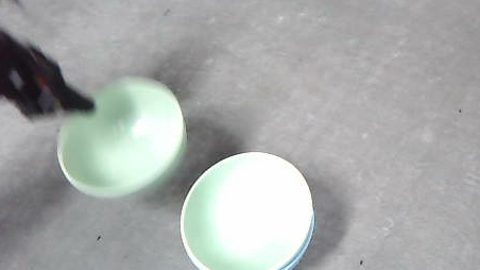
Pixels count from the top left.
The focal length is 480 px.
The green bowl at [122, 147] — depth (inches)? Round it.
About 22 inches from the camera.
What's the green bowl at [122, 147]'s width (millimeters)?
It's about 141 millimeters across.
